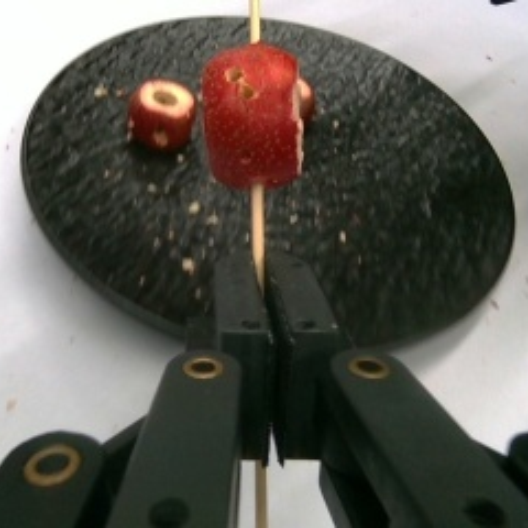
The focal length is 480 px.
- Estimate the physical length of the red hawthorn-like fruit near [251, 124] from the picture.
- 0.026 m
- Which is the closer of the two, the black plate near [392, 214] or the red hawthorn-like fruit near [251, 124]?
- the red hawthorn-like fruit
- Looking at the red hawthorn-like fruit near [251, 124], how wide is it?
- 0.018 m
